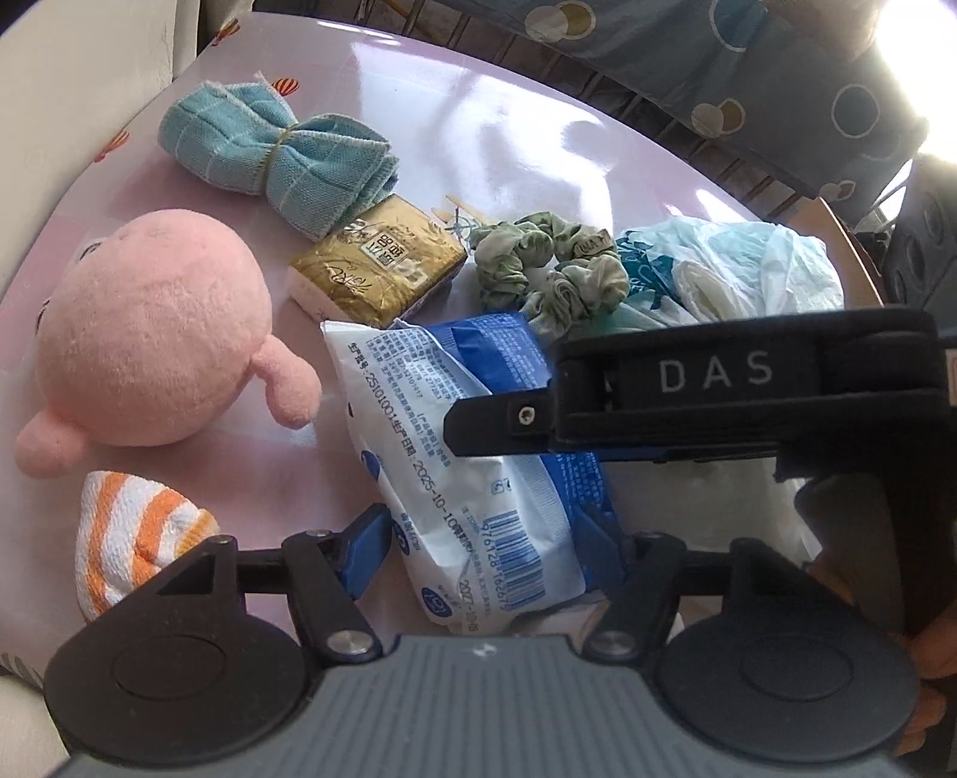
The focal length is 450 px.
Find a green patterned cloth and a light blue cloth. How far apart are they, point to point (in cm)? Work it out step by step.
Green patterned cloth: at (586, 287), depth ≈ 20.7 cm
Light blue cloth: at (327, 169), depth ≈ 18.9 cm
Offset across the image ≈ 14.1 cm
Depth offset = 20.7 − 18.9 = 1.8 cm
Distance = √(offset across the image² + depth offset²) = √(14.1² + 1.8²) = 14.2 cm
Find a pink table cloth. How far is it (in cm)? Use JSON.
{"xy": [477, 133], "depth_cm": 29.2}
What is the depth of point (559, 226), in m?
0.22
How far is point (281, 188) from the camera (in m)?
0.19
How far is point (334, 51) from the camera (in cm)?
27.4
